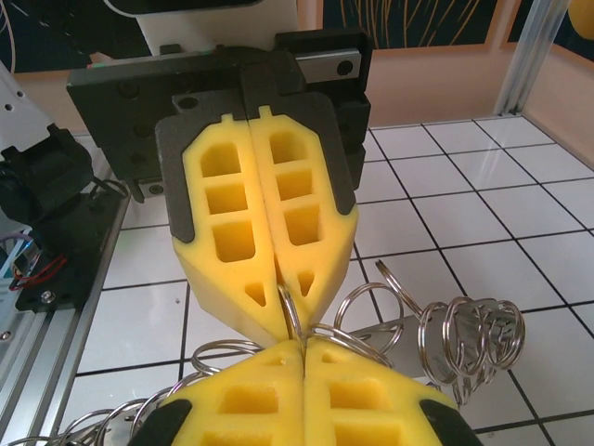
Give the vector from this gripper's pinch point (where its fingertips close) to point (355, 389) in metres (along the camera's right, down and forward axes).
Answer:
(0.009, -0.003, -0.022)

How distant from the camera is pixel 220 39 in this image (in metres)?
0.126

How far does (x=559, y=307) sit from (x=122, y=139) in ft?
1.444

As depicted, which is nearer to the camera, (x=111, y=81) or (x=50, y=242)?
(x=111, y=81)

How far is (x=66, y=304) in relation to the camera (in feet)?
1.282

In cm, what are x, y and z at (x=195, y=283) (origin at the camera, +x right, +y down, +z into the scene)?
(-2.8, 1.5, 9.9)

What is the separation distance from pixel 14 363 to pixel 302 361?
1.311ft

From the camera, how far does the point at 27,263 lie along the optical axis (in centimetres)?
42.1

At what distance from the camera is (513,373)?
333mm

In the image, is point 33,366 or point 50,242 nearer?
point 33,366

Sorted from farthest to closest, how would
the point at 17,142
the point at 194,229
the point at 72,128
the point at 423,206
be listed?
the point at 72,128 > the point at 423,206 > the point at 17,142 > the point at 194,229

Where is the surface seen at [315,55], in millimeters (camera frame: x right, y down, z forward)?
(7, -61, 131)

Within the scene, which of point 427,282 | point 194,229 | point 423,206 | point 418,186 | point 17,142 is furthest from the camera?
point 418,186

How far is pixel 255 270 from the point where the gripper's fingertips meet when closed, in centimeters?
2.6

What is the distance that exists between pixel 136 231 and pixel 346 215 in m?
0.443

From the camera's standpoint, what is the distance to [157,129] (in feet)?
0.340

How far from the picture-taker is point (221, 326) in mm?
375

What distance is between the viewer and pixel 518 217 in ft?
1.592

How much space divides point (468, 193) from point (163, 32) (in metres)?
0.500

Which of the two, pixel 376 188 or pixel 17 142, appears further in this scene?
pixel 376 188

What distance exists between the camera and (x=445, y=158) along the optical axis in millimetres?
594

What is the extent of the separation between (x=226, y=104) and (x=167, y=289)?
0.344 m

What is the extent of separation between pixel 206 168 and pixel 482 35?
752 mm

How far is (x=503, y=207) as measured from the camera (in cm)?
50.2

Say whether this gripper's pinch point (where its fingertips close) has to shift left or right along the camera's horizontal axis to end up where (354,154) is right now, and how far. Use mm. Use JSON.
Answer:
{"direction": "right", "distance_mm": 23}

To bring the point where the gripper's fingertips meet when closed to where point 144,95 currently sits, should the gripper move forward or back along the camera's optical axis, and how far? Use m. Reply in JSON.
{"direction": "forward", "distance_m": 0.021}

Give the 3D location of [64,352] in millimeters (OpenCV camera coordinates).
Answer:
(-229, 124, 358)
